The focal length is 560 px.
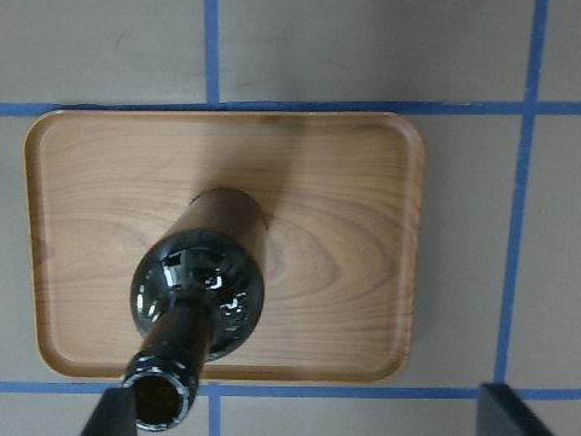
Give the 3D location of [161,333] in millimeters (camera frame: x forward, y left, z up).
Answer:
(236, 55, -49)

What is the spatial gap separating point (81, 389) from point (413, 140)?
1.146 feet

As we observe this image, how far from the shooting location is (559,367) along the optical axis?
1.616 feet

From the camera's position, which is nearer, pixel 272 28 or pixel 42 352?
pixel 272 28

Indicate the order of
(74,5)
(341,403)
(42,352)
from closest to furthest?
(74,5)
(42,352)
(341,403)

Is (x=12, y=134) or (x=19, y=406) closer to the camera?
(x=12, y=134)

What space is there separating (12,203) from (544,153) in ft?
1.39

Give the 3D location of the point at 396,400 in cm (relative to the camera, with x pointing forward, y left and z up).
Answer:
(49.5, -9.1, -15.7)

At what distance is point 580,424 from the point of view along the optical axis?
19.93 inches

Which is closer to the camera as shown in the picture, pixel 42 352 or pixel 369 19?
pixel 369 19

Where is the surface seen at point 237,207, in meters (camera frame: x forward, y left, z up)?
(0.393, 0.037, 0.008)

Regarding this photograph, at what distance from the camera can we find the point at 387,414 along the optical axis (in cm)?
49.8

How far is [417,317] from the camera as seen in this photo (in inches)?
18.76

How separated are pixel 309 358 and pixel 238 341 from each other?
0.20 meters

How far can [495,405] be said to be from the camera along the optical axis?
0.14 meters

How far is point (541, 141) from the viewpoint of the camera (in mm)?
445

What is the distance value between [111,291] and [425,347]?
267mm

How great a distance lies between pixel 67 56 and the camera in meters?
0.42

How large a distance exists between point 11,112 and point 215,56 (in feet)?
0.55

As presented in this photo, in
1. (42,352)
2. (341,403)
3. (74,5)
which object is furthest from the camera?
(341,403)

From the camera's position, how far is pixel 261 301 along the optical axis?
30.7 cm

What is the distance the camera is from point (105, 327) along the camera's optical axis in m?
0.47

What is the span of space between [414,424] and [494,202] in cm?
20.5
